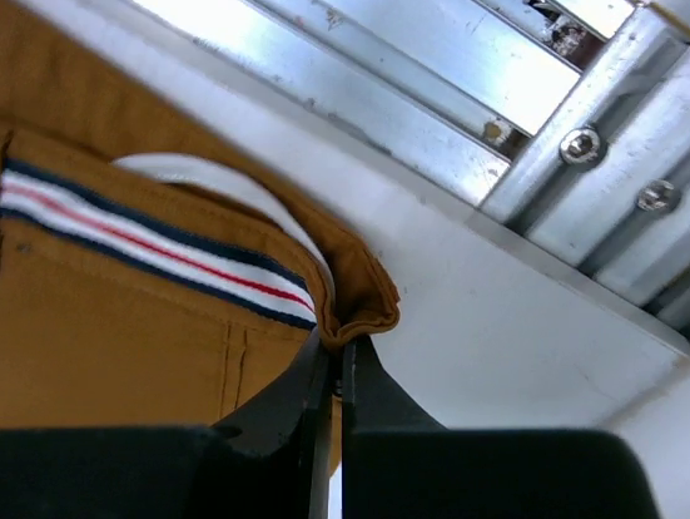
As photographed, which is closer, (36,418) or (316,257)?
(316,257)

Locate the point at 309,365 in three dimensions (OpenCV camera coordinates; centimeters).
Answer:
(-0.8, 2.3, 10.7)

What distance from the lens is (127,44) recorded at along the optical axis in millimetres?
132

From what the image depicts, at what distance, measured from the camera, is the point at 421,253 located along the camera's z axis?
0.15 metres

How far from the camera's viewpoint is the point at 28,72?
14.2cm

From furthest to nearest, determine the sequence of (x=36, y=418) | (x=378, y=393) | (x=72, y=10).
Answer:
1. (x=36, y=418)
2. (x=72, y=10)
3. (x=378, y=393)

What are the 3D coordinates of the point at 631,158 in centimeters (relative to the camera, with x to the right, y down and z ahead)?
(8.4, -3.0, 14.2)

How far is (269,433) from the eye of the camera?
0.239 ft

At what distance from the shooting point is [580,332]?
0.539ft

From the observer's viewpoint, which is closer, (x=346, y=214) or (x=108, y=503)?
(x=108, y=503)

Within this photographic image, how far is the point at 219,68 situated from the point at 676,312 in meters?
0.17

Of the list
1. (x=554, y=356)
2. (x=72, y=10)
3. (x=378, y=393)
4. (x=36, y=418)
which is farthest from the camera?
(x=36, y=418)

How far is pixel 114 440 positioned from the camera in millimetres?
33

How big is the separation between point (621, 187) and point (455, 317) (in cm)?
6.5

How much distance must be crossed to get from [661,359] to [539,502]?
0.543 feet

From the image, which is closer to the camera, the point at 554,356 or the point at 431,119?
the point at 431,119

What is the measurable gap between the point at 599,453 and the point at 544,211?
0.13 m

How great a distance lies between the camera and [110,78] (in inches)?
5.43

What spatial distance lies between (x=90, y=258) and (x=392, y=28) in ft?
0.39

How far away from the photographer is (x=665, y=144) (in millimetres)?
139

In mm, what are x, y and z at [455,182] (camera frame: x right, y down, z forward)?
(34, -23, 150)

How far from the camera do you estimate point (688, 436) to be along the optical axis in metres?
0.17

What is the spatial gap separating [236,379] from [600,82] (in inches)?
5.92
